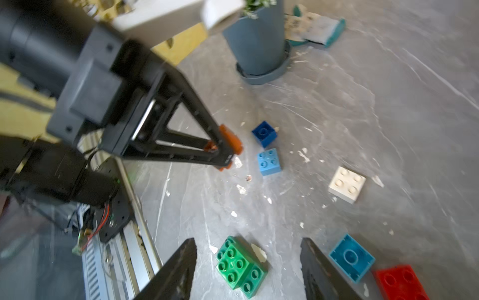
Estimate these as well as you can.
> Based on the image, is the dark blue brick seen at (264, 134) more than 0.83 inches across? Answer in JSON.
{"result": true}
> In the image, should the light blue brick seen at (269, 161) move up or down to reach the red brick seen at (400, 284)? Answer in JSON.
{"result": "down"}
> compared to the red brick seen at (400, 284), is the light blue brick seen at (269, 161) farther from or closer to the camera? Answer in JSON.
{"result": "farther"}
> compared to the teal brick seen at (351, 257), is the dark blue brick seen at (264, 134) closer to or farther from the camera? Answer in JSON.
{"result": "farther"}
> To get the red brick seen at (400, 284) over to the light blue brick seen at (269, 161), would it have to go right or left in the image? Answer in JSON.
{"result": "left"}
